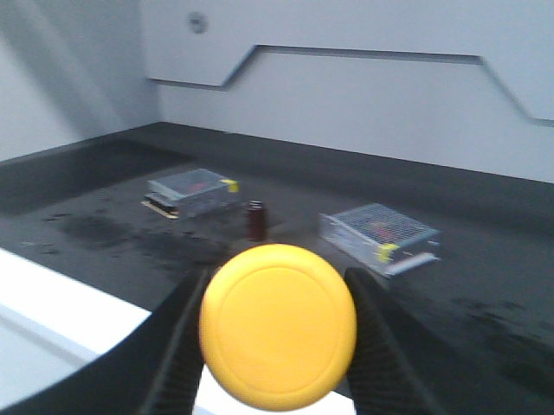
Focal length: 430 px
**Find a grey wall panel. Give the pixel, then the depth in cm. If something is missing from the image, reply "unknown".**
[346, 96], 102 cm

**How far does the point at [522, 44] lie from the point of view of this shot?**
around 80 cm

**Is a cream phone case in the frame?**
no

